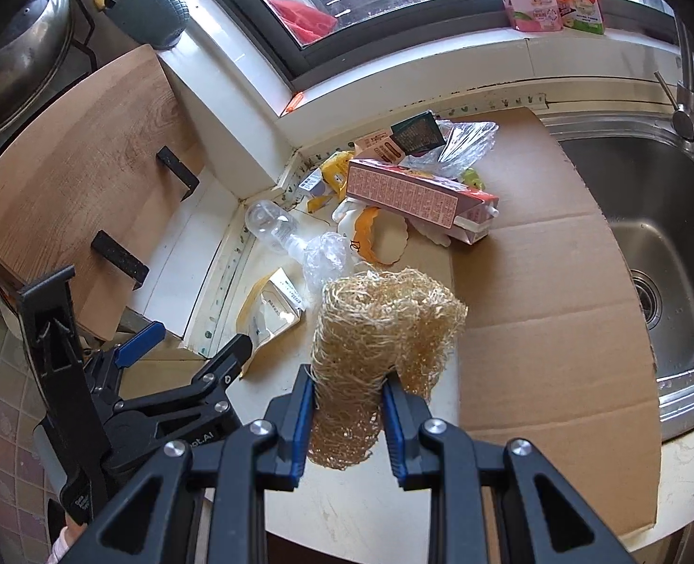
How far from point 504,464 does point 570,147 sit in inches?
16.75

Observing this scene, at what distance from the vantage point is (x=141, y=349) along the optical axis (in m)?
0.193

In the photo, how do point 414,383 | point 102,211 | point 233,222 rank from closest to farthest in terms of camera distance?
point 414,383
point 102,211
point 233,222

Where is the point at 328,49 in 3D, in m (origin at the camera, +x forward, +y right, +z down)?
(0.435, -0.035, -0.458)

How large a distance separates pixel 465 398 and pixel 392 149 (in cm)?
24.7

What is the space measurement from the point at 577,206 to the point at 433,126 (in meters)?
0.163

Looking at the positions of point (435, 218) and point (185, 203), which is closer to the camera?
point (435, 218)

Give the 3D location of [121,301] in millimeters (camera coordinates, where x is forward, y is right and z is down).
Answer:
(250, -250, 19)

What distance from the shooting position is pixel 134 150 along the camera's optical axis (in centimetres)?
24.2

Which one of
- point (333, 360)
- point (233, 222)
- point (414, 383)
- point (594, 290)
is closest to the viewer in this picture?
point (333, 360)

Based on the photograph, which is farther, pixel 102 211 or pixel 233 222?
pixel 233 222

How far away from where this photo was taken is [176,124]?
0.303m

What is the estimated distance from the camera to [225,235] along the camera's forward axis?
0.437 m

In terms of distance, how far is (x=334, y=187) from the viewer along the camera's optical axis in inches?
14.00

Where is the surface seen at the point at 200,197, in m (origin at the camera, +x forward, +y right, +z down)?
(0.400, -0.228, -0.134)

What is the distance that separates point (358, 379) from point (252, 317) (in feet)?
0.728

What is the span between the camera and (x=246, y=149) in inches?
15.17

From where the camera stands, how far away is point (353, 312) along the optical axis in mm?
102

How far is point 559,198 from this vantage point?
0.221m

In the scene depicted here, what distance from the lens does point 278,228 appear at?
0.365 metres

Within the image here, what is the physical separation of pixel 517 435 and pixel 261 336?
245mm

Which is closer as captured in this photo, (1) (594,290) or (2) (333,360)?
(2) (333,360)
